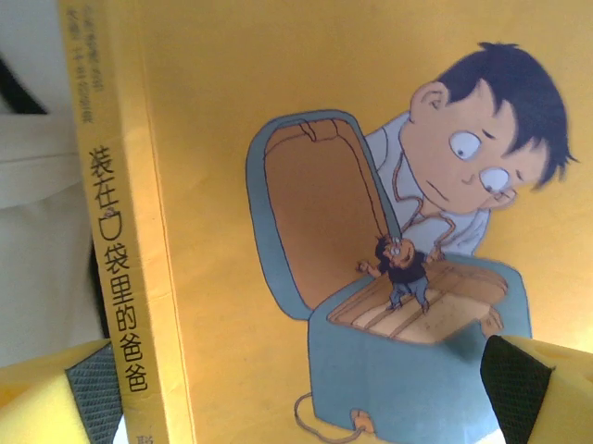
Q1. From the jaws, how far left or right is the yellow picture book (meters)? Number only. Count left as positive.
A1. -0.009

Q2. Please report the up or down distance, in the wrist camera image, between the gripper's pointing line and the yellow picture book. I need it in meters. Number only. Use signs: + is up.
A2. 0.036

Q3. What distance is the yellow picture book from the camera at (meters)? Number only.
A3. 0.101

